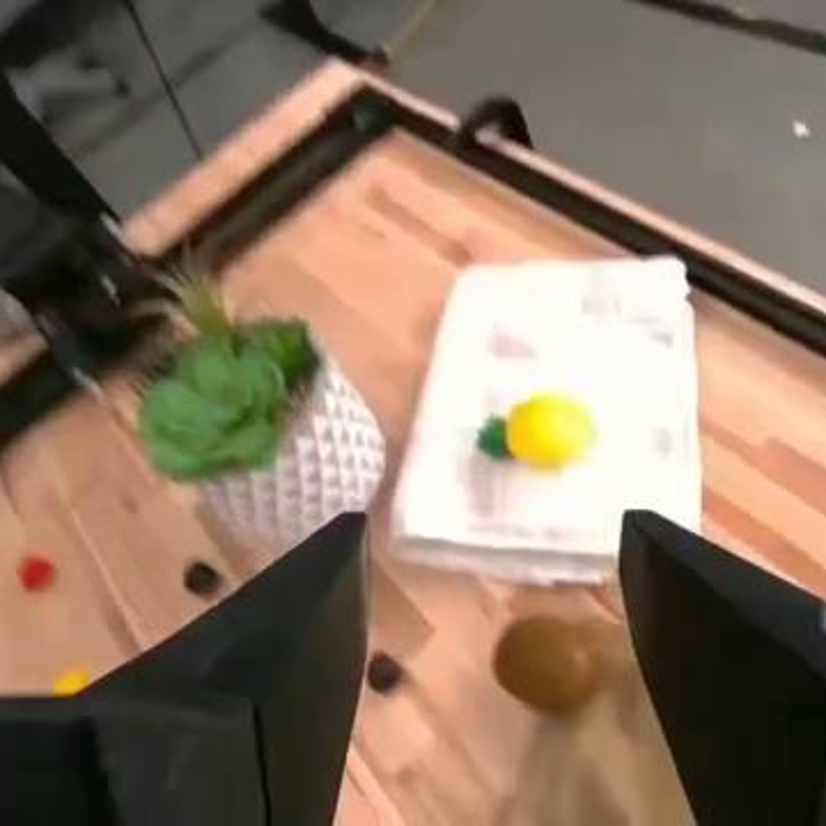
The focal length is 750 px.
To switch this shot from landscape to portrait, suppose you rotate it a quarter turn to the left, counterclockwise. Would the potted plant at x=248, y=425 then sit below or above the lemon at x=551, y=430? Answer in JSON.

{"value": "below"}

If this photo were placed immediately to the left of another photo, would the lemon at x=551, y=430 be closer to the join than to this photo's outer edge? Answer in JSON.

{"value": "yes"}

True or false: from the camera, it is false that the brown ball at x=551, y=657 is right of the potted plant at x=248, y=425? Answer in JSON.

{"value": "false"}

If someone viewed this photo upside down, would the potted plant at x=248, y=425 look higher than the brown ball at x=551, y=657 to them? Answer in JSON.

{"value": "no"}

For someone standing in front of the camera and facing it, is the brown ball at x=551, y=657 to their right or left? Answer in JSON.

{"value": "left"}

